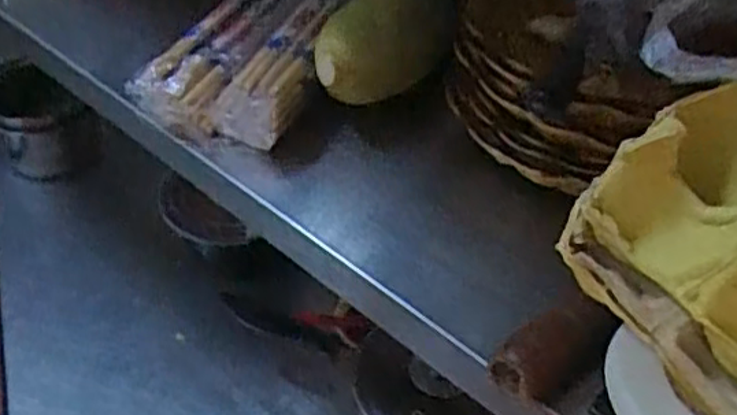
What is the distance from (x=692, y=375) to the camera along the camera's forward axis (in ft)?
0.911

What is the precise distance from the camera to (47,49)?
58.0 centimetres

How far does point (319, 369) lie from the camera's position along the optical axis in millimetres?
834

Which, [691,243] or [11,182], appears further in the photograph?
[11,182]

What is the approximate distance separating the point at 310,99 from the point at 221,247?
40.8 cm

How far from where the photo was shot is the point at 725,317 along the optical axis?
0.868 feet

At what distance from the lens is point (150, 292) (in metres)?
0.906

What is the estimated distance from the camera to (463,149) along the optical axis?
0.511 metres

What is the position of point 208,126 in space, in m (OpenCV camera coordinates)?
(-0.102, -0.051, 0.502)

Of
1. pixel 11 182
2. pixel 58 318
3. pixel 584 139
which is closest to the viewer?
pixel 584 139

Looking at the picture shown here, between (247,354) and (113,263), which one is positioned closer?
(247,354)

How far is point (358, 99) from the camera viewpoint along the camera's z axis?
1.664 feet

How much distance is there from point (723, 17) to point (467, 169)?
205 mm

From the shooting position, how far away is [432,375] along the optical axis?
2.440ft

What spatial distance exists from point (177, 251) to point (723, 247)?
2.398 feet

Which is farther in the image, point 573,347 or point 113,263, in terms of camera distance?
point 113,263

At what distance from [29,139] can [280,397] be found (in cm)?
45.8

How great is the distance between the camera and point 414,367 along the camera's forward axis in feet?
2.429

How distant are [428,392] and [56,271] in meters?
0.484

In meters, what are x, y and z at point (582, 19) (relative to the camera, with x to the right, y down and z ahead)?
(0.123, -0.109, 0.470)

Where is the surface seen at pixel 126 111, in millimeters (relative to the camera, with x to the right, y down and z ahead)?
(-167, -66, 541)

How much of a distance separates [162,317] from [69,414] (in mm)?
142

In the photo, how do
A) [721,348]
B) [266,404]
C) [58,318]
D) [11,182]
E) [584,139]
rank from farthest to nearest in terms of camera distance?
[11,182] > [58,318] > [266,404] > [584,139] > [721,348]
